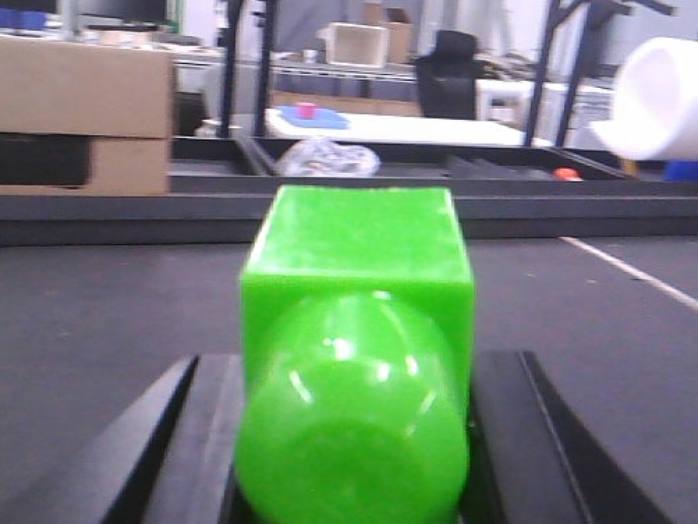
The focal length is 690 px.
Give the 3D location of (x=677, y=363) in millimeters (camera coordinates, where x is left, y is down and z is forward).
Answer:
(-396, 120, 855)

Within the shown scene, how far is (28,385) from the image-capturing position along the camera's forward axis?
66.7cm

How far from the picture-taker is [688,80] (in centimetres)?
167.7

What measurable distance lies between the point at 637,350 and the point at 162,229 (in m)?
0.66

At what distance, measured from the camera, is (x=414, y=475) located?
9.1cm

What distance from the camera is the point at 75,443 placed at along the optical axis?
59.4 cm

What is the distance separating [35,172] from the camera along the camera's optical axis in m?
0.90

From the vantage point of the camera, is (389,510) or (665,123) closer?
(389,510)

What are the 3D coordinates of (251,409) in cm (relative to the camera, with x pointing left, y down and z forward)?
(1.3, 1.9, 9.1)

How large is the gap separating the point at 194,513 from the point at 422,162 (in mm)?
2004

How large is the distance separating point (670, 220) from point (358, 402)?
142.1 centimetres

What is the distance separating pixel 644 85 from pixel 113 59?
1.49 metres

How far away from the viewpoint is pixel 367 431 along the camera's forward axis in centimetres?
8.9

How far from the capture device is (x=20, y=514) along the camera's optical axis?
83 mm

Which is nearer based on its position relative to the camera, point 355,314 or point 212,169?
point 355,314

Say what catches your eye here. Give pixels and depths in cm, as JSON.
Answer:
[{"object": "green block", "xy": [358, 276], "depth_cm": 10.2}, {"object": "cardboard box", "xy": [42, 108], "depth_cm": 86.6}, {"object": "white roll", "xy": [695, 101], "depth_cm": 167.9}]

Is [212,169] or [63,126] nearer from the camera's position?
[63,126]

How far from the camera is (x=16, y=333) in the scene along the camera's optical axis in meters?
0.75
